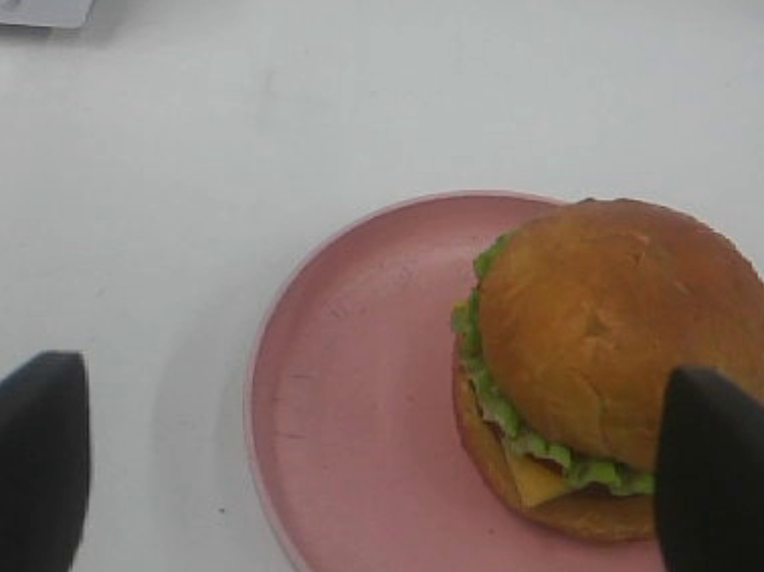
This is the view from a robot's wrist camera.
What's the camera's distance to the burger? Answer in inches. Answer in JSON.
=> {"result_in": 11.4}
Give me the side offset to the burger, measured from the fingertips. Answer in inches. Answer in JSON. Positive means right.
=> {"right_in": 2.6}
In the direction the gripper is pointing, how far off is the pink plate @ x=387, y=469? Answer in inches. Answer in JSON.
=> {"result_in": 7.8}
